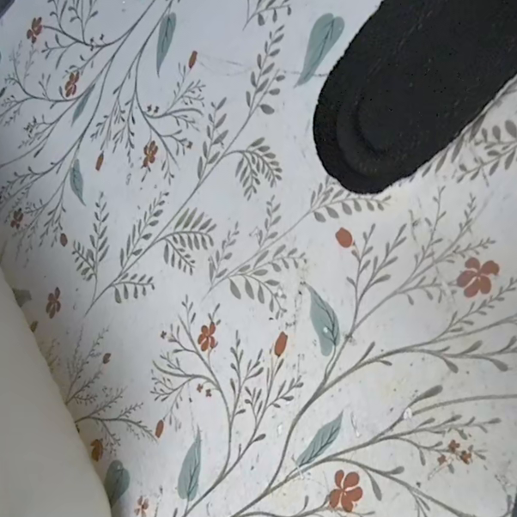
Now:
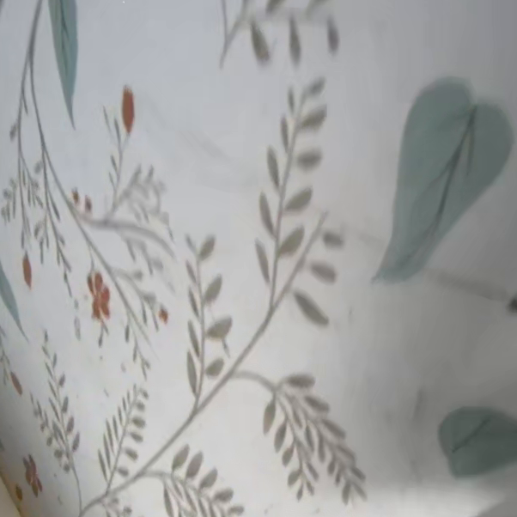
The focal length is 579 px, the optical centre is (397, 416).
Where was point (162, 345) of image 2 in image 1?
[185, 161]
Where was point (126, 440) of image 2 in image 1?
[145, 229]
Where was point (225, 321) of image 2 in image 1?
[224, 132]
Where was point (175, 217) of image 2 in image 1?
[207, 97]
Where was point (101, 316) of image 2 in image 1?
[148, 164]
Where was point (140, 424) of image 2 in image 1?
[158, 214]
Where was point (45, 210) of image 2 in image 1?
[125, 122]
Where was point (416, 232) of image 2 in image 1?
[312, 63]
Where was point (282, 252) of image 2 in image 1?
[257, 90]
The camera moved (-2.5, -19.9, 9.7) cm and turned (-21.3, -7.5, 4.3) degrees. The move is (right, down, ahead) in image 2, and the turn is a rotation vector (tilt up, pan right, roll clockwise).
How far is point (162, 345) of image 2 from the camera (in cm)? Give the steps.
Match in image 1: (185, 161)
Lens distortion: small, but non-square pixels can throw off triangulation
Depth ≈ 14.9 cm
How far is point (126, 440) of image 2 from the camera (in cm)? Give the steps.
Match in image 1: (145, 229)
Lens distortion: small, but non-square pixels can throw off triangulation
Depth ≈ 17.3 cm
